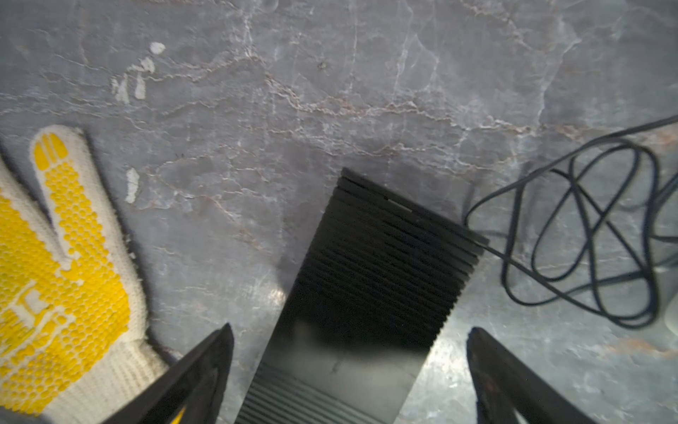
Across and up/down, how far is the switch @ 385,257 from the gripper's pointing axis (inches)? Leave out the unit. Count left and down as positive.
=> [-0.7, -1.0]
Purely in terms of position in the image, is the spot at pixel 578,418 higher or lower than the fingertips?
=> lower
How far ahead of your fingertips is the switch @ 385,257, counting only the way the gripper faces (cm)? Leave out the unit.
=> 1.9
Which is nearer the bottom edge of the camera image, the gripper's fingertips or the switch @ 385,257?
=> the gripper's fingertips
